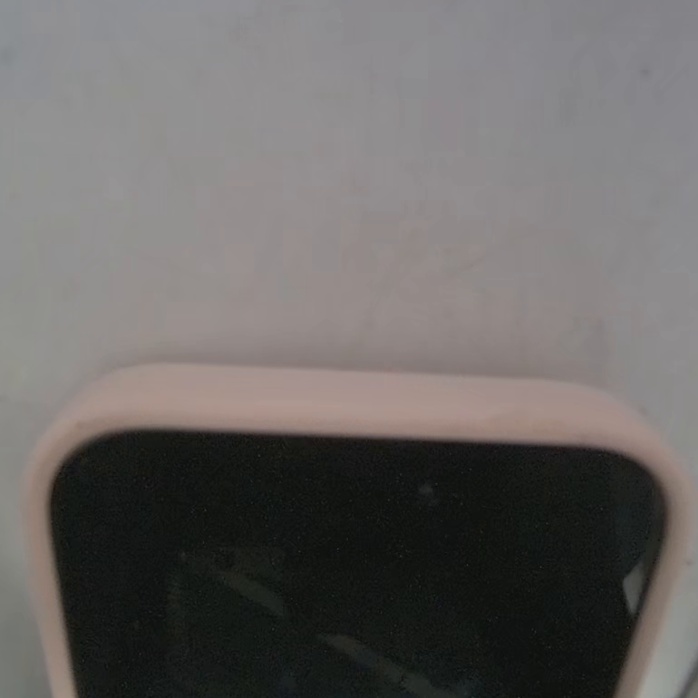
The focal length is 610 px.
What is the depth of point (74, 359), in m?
0.071
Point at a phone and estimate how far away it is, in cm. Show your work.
Location: (352, 572)
Edges: (44, 645), (650, 645)
Apparent size = 650 - 44 = 606 px
Actual size ≈ 7.4 cm
Depth = focal length × actual size / apparent size = 610 × 7.4 / 606 = 7.4 cm
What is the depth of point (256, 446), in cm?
6.7
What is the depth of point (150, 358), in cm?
7.2
